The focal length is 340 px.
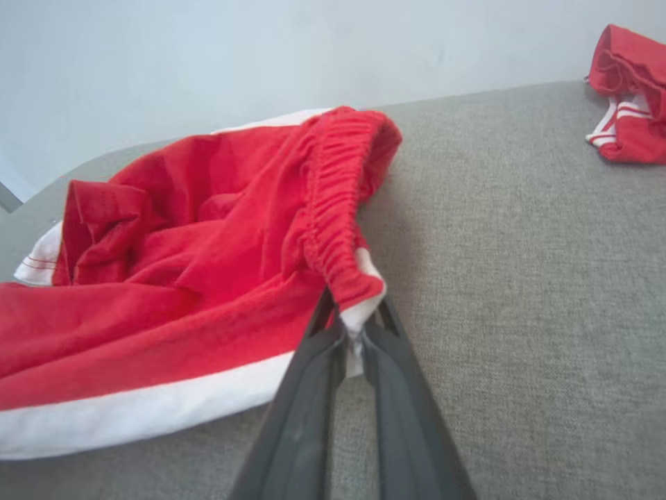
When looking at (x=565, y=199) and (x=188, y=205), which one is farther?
(x=188, y=205)

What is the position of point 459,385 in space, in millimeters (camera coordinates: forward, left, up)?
(112, -43, -46)

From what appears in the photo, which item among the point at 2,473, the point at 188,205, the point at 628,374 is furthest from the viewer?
the point at 188,205

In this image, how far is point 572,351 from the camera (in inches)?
4.24

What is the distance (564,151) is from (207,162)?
0.218 m

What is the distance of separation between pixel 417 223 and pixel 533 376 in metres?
0.079

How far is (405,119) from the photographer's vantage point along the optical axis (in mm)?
241

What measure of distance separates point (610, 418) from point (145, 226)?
236 mm

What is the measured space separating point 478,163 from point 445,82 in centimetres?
24.4

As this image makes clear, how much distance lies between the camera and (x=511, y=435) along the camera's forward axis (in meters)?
0.099

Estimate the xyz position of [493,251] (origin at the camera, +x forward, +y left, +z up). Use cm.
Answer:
(14.0, -6.8, 0.0)

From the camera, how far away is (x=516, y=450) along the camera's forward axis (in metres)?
0.096

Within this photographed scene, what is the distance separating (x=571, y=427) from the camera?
0.311ft

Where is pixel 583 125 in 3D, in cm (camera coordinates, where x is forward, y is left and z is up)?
(18.1, -14.3, 7.2)

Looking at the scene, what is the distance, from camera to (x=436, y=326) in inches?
4.98

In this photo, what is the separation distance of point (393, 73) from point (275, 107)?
16.4cm

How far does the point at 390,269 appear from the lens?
14.8 centimetres

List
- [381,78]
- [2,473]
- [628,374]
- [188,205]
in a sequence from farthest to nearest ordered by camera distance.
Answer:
[381,78], [188,205], [2,473], [628,374]

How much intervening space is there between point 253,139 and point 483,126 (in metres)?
0.152

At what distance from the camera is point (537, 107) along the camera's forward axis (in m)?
0.205

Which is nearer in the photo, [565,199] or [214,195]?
[565,199]

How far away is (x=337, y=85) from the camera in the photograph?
0.413m

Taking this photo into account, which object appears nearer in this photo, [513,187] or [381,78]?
[513,187]
